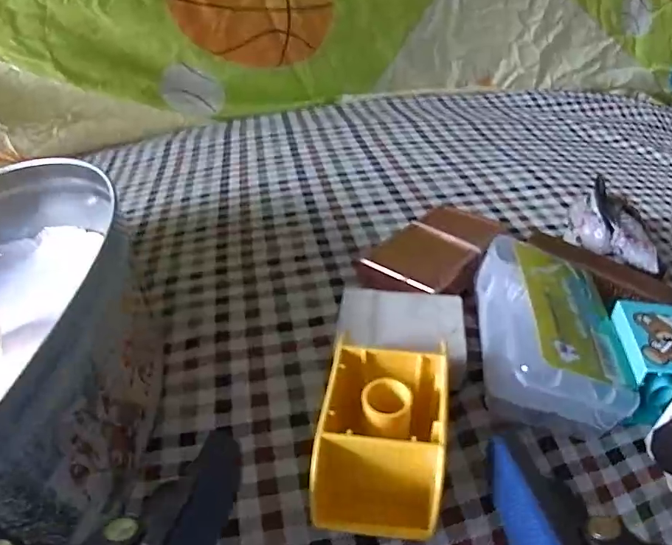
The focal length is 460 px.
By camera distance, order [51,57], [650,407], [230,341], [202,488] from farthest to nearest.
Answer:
[51,57] → [230,341] → [650,407] → [202,488]

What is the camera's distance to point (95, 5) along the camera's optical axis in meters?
0.31

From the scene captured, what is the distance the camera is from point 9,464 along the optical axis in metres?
0.08

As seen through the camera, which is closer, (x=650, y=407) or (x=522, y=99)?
(x=650, y=407)

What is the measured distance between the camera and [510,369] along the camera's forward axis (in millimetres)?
127

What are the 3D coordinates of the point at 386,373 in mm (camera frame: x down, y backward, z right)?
(28, -125, 14)

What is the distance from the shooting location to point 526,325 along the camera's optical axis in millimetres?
135

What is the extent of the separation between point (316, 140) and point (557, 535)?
356 millimetres

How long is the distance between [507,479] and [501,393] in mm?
42

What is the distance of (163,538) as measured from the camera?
6.8cm

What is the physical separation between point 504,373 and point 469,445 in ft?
0.10

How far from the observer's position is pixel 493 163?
328 millimetres

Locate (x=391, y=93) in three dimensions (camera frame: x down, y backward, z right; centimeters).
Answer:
(-19.9, -46.9, 5.8)

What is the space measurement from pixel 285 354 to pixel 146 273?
0.346ft

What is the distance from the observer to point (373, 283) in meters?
0.20

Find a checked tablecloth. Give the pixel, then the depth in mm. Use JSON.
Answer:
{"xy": [301, 174], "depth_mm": 322}

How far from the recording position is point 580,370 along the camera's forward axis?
0.403 feet

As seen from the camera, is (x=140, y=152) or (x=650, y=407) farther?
(x=140, y=152)
